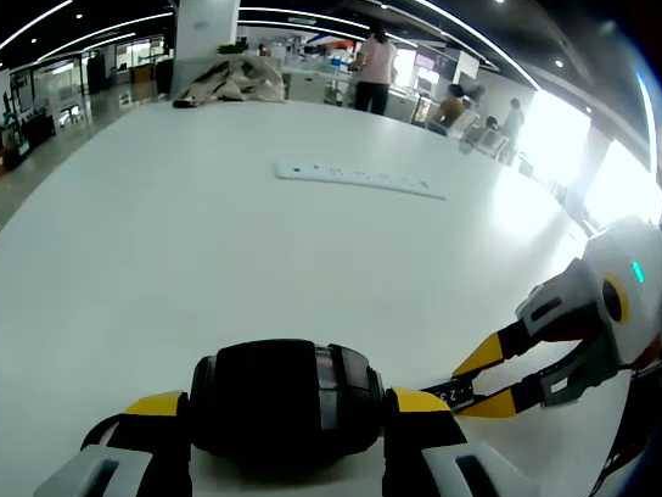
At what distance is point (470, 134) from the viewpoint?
2779 mm

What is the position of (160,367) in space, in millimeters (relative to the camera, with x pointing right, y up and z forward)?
(-110, -77, 128)

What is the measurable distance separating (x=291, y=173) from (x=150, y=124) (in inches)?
16.45

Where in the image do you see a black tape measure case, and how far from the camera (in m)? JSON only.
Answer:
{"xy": [286, 398], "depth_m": 0.065}

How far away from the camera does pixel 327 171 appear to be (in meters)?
0.375

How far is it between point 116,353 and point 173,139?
0.411 meters

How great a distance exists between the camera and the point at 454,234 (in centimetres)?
33.8

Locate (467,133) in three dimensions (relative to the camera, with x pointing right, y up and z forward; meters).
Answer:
(1.772, 1.467, 2.726)

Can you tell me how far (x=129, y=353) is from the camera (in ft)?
0.413

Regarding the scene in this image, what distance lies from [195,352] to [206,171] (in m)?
0.257

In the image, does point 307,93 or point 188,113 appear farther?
point 307,93

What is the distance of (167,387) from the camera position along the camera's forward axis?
0.120 meters

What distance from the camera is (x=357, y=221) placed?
11.73 inches

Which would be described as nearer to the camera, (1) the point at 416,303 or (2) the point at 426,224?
(1) the point at 416,303

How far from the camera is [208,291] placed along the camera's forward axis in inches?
7.16

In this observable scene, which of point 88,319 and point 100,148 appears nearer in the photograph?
point 88,319

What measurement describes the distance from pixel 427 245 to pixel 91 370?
0.351m

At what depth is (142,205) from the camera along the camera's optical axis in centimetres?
23.7
